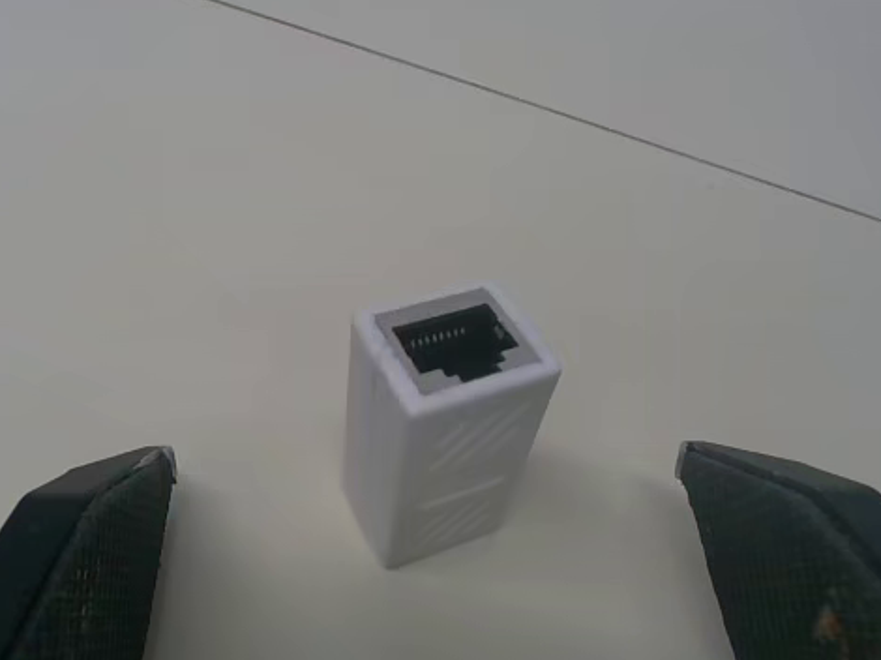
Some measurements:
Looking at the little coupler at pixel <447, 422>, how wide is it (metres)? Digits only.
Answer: 0.025
